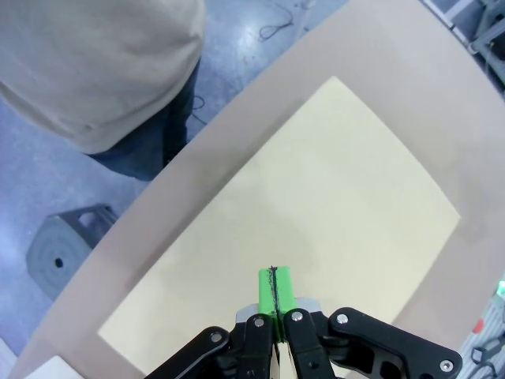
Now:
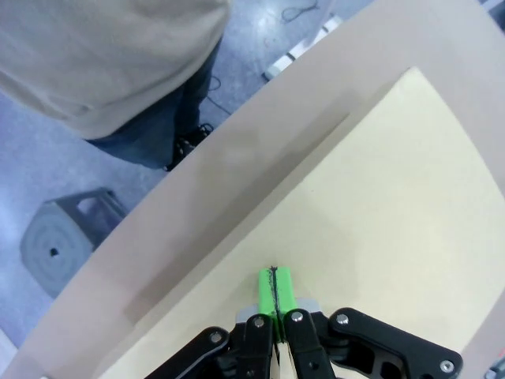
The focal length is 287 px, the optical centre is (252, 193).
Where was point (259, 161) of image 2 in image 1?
[226, 160]
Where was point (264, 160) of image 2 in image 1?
[229, 159]
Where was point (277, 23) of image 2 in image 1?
[255, 41]
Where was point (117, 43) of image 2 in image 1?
[114, 76]
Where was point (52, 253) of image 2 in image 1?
[57, 264]
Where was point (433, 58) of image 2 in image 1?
[374, 65]
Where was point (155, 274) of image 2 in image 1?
[149, 252]
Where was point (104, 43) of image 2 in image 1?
[104, 76]
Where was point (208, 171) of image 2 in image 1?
[187, 170]
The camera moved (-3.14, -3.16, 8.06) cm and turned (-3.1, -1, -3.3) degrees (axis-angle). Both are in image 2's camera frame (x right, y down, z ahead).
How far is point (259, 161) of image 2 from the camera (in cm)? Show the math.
Same point in image 1: (226, 160)
Lens distortion: small
Corrected for the turn = (226, 160) rotated by (3.1, 1, 3.3) degrees = (233, 143)
Parallax in x = 233 - 259 = -26 px
Pixels from centre = 233 - 252 = -19 px
Depth = (focal length · move right - pixels from centre · move ahead) / parallax = (287 · (-3.14) - (-19) · 8.06) / (-26) = (-901.18 - (-153.14)) / (-26) = -748.04 / (-26) = 28.8 cm
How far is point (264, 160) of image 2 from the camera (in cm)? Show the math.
Same point in image 1: (229, 159)
Lens distortion: small
Corrected for the turn = (229, 159) rotated by (3.1, 1, 3.3) degrees = (236, 142)
Parallax in x = 236 - 264 = -28 px
Pixels from centre = 236 - 252 = -16 px
Depth = (focal length · move right - pixels from centre · move ahead) / parallax = (287 · (-3.14) - (-16) · 8.06) / (-28) = (-901.18 - (-128.96)) / (-28) = -772.22 / (-28) = 27.6 cm
